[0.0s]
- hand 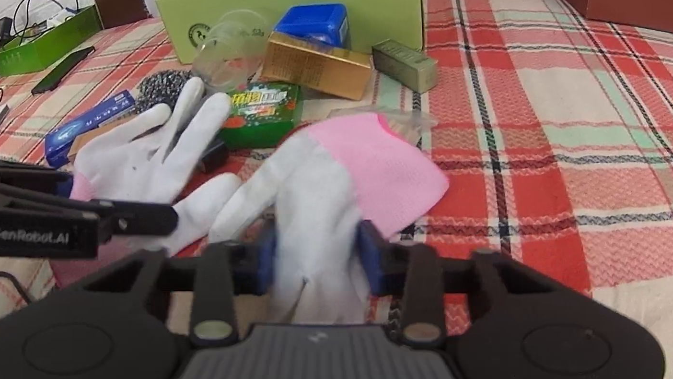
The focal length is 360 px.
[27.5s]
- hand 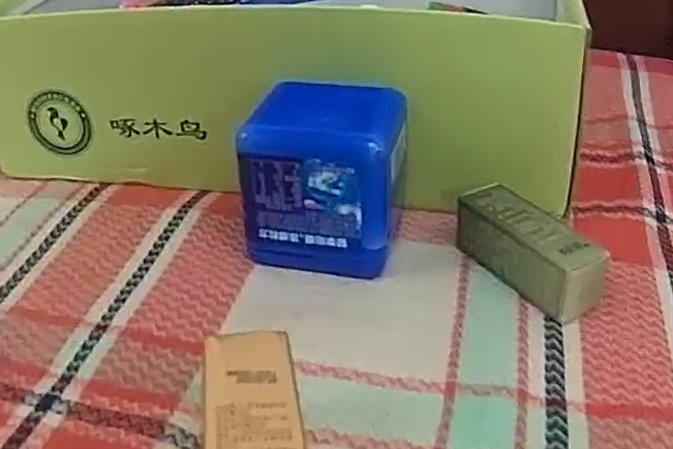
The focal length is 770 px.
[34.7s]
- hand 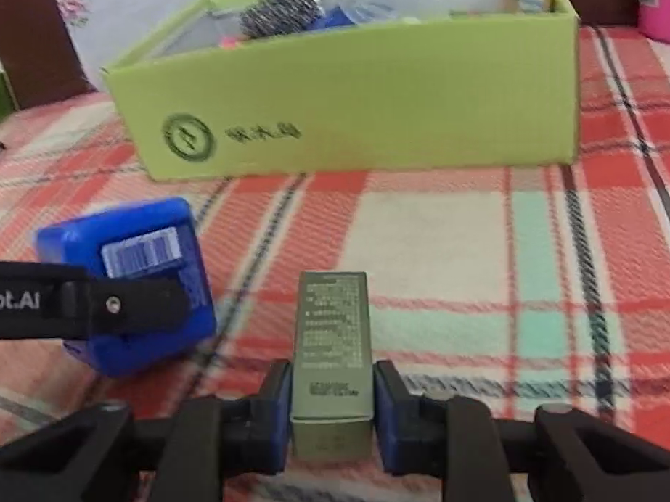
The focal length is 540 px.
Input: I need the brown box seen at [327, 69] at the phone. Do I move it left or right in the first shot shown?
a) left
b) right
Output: a
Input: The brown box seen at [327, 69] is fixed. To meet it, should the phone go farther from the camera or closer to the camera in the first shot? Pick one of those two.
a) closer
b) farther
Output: a
